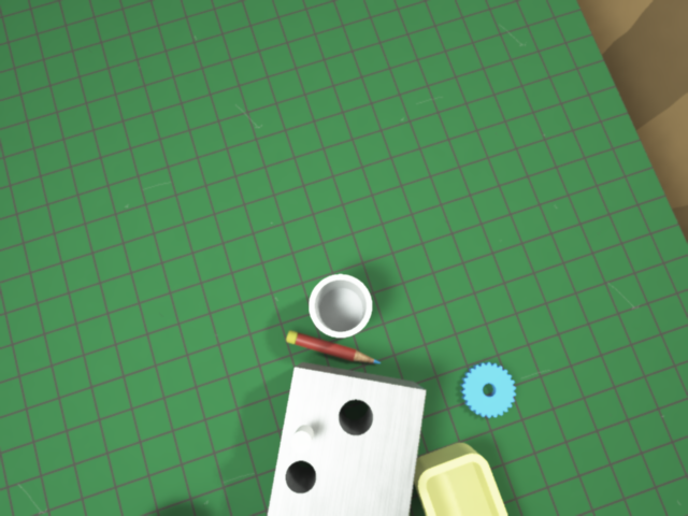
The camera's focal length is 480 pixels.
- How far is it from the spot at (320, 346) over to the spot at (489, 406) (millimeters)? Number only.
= 162
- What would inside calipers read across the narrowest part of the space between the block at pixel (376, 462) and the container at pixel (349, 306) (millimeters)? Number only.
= 29
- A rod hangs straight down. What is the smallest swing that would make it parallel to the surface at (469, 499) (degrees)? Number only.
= 90
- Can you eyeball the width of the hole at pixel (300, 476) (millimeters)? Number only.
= 24
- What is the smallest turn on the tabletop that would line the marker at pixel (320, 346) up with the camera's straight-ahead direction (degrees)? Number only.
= 74
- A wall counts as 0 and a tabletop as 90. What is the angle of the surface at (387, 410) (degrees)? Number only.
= 90
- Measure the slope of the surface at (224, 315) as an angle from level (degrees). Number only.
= 0
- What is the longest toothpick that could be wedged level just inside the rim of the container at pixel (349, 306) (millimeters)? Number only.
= 44
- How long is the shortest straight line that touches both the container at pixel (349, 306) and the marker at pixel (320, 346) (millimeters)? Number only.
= 7
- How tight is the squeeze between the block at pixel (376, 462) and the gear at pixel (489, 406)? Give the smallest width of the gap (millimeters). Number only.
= 44
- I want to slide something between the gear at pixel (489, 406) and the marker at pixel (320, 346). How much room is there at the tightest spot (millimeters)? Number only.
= 78
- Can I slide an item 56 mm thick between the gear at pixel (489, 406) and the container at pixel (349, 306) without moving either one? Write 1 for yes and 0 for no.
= 1
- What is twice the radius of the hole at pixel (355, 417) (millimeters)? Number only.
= 28
